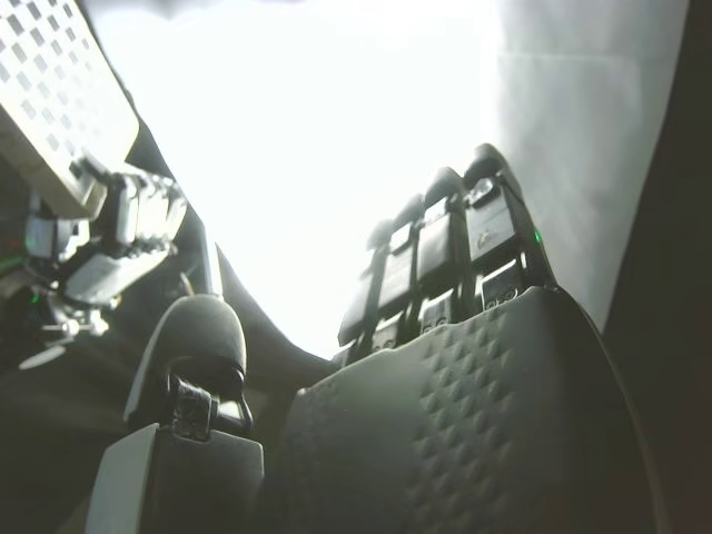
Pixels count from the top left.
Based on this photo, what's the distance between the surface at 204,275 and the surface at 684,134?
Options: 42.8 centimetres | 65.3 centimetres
65.3 centimetres
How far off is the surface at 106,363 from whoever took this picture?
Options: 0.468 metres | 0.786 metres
0.786 metres
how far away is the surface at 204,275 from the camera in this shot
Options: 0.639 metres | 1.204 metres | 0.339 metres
0.639 metres
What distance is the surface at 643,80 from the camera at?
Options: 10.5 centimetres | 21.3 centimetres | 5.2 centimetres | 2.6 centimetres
21.3 centimetres
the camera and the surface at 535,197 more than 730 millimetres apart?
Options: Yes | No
No
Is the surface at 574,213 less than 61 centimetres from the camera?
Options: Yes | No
Yes
